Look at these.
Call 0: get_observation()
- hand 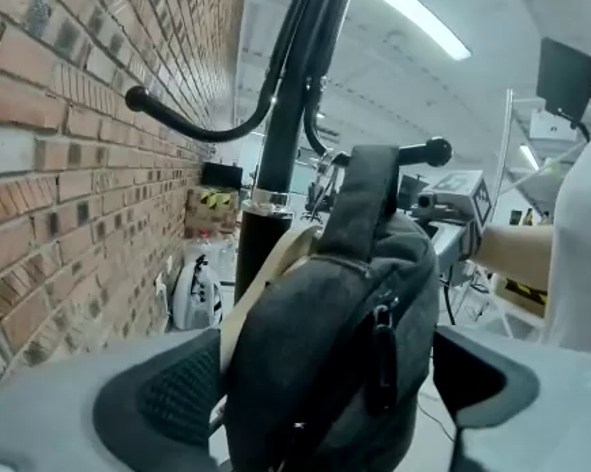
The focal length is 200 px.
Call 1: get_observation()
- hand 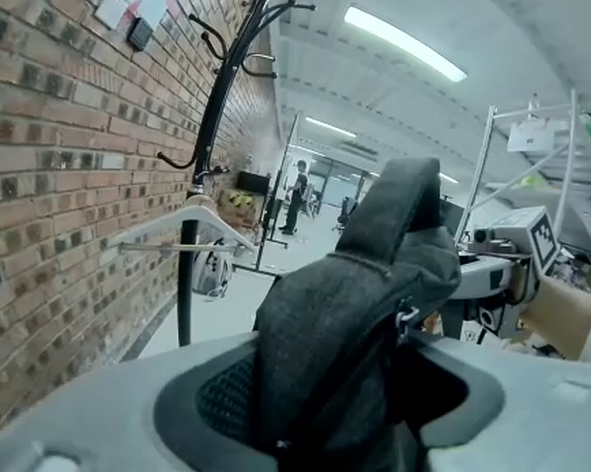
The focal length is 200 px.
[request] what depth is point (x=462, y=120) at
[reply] Estimated at 2.20 m.
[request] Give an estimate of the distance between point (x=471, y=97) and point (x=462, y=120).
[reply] Approximately 0.48 m.
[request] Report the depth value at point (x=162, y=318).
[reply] Maybe 1.27 m.
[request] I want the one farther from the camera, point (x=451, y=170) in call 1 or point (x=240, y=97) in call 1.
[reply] Looks like point (x=451, y=170) in call 1.
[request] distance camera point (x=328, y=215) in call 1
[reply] I'd estimate 4.51 m.
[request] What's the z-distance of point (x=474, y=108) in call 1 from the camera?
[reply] Looks like 1.93 m.
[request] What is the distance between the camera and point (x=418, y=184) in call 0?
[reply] Its depth is about 3.53 m.
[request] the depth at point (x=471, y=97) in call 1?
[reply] The depth is 1.77 m.
